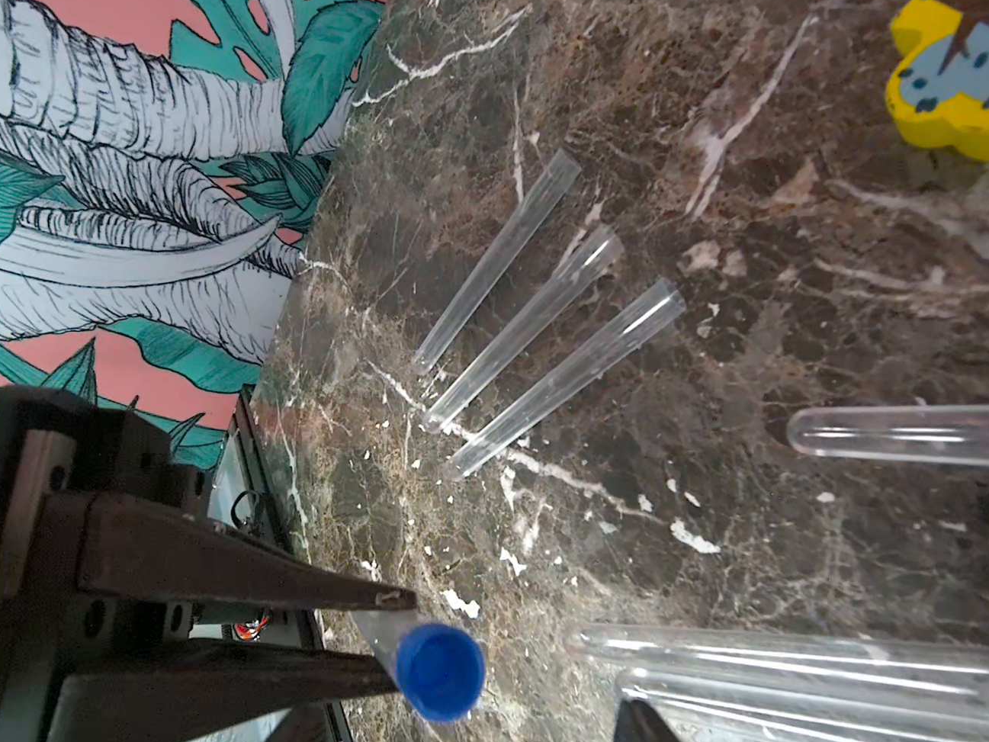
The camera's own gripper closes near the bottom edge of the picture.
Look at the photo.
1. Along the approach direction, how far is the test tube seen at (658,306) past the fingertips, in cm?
14.1 centimeters.
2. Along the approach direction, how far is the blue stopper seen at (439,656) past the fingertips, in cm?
0.8 centimeters.
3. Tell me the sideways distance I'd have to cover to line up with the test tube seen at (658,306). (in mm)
76 millimeters to the right.
